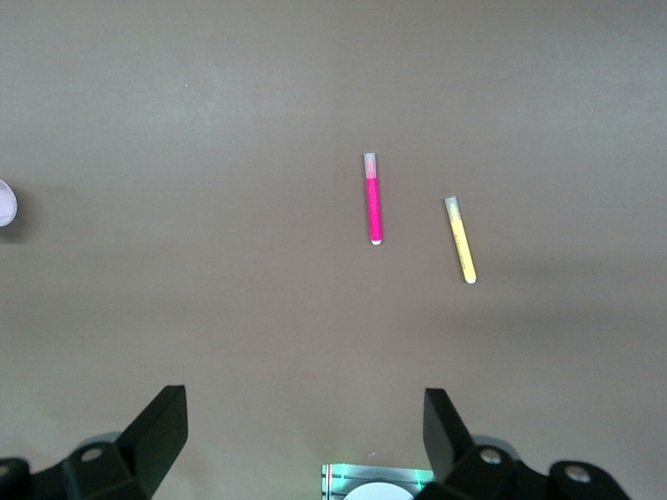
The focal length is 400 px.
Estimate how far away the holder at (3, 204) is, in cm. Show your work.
True size ≈ 6.0 cm
Opposite edges: (8, 185), (8, 224)
Apparent size = 224 - 185 = 39 px
Distance = focal length × true size / apparent size = 400 × 6.0 / 39 = 61.5 cm
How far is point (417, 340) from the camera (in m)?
0.632
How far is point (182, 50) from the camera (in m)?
0.568
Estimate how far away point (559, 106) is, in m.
0.540
